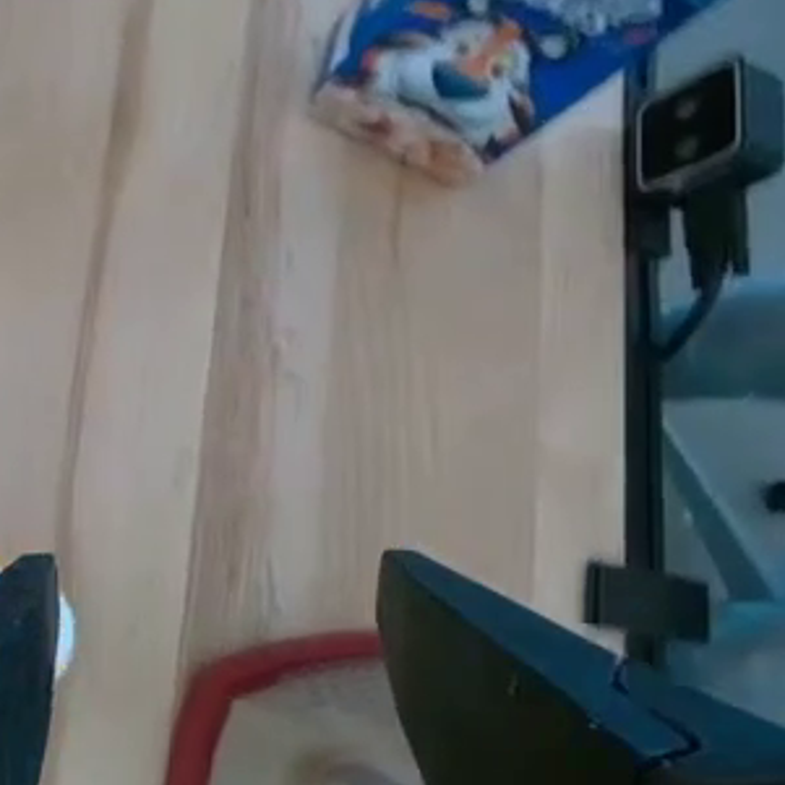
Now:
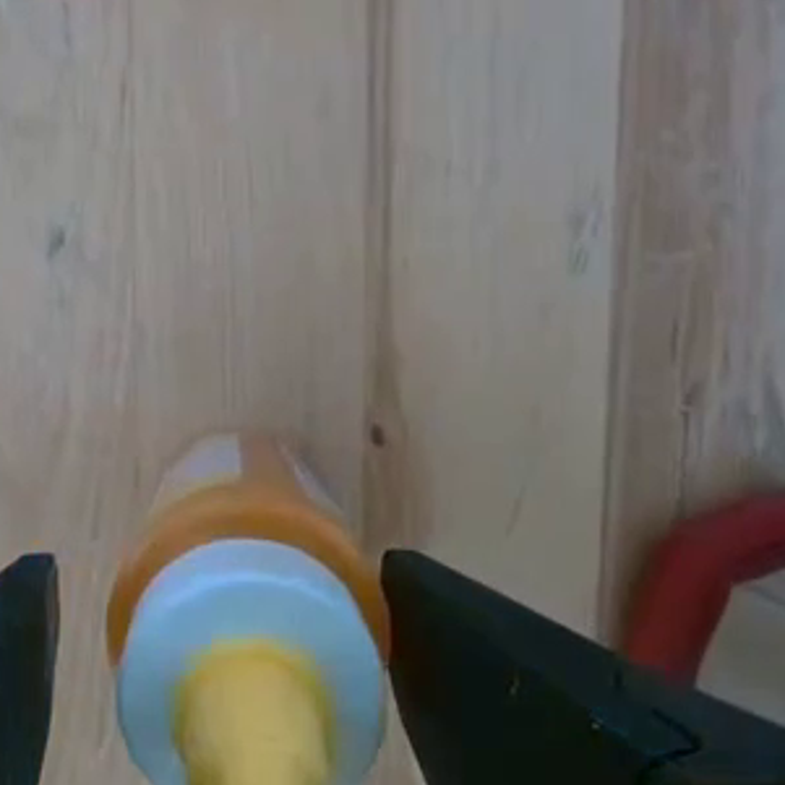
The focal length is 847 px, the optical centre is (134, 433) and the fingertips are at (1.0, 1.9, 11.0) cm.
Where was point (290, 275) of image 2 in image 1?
[15, 468]
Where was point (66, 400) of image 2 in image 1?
out of view
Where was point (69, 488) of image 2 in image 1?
out of view
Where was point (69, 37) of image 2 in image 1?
out of view
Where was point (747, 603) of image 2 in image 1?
[243, 713]
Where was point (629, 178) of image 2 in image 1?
[207, 444]
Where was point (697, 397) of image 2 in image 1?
[234, 578]
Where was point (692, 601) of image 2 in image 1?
[220, 705]
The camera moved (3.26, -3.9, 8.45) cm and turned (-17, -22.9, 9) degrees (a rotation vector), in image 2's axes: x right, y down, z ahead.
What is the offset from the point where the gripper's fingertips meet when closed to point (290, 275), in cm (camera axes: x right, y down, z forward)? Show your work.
In image 1: (15, 468)
Lens distortion: small
With the camera's turn undone = (15, 468) rotated by (17, 22.9, -9) degrees = (349, 198)
Shift in y = 198 - 275 = -77 px
Pixels from centre = 198 - 433 = -235 px
Depth = (focal length * move down - pixels from centre * move ahead) / shift = (847 * (-3.9) - (-235) * 8.45) / (-77) = (-3303.3 - (-1985.75)) / (-77) = -1317.55 / (-77) = 17.1 cm
Right of the camera = (x - centre x) * depth / focal length = (290 - 134) * 17.1 / 847 = 3.1 cm
Down from the camera = (y - centre y) * depth / focal length = (275 - 433) * 17.1 / 847 = -3.2 cm
Offset = (right, down, depth) - fingertips = (3.1, -3.2, 17.1) - (1.0, 1.9, 11.0) = (2.1, -5.1, 6.1) cm
Between the fingers? no
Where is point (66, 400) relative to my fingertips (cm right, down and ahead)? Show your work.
In image 1: out of view, so can't triangulate
Estimated depth: about 17.6 cm
Right of the camera = (x - centre x) * depth / focal length = (66 - 134) * 17.6 / 847 = -1.4 cm
Down from the camera = (y - centre y) * depth / focal length = (400 - 433) * 17.6 / 847 = -0.7 cm
Offset = (right, down, depth) - fingertips = (-1.4, -0.7, 17.6) - (1.0, 1.9, 11.0) = (-2.4, -2.6, 6.6) cm
Between the fingers? no
